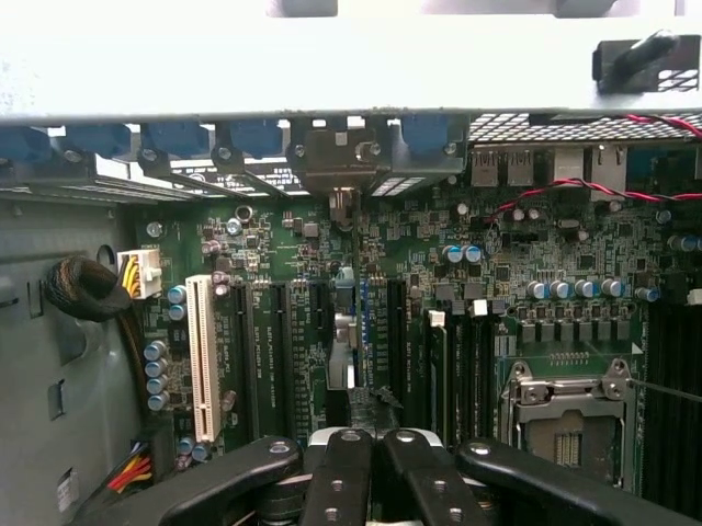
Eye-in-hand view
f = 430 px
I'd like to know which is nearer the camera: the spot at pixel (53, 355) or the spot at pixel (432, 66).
The spot at pixel (432, 66).
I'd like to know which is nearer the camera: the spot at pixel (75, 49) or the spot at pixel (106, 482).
The spot at pixel (75, 49).
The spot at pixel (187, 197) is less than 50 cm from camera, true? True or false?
True.
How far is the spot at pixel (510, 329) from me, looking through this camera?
23.4 cm.
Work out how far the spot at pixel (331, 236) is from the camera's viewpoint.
22.9 cm.
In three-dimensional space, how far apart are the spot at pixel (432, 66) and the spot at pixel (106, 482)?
21.4 cm.
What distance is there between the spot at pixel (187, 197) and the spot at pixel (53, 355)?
8.7 cm.
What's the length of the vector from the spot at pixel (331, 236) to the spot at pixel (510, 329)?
10.9 cm.
